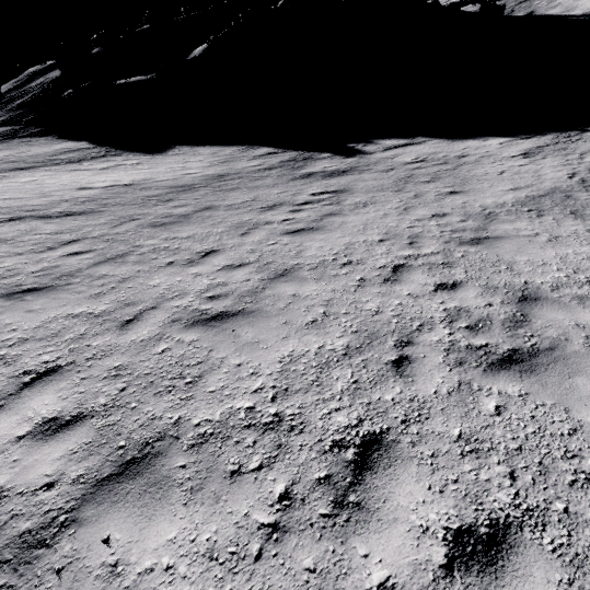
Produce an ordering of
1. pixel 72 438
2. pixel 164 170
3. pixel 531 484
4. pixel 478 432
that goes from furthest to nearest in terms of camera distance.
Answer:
pixel 164 170 → pixel 72 438 → pixel 478 432 → pixel 531 484

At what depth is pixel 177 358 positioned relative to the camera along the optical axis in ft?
15.5

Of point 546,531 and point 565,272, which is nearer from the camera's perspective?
point 546,531

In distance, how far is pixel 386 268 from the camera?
677 cm

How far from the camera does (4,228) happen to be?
10.6 m

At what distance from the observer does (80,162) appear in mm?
22620

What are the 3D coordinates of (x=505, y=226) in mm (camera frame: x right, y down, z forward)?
(5099, -1686, 8408)

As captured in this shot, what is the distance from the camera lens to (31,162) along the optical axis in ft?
77.9

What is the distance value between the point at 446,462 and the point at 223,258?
5778 millimetres

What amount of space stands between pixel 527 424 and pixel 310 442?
7.06 ft

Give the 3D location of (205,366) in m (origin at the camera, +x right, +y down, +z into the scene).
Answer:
(-1.15, 0.91, 4.55)

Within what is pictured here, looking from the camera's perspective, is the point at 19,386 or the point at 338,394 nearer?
the point at 338,394

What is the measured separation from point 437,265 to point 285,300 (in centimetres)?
313

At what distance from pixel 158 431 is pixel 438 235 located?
7083 mm

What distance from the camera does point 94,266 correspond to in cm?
764

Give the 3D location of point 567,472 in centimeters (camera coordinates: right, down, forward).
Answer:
(234, 152, 306)

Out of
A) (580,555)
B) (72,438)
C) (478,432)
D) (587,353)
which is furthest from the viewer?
(587,353)

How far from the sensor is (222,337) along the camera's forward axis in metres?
5.07

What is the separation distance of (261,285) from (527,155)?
13.9 m

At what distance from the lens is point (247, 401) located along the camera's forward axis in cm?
399

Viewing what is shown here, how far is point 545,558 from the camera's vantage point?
2.53 metres

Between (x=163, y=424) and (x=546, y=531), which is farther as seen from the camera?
(x=163, y=424)

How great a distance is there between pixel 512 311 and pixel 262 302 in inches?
152
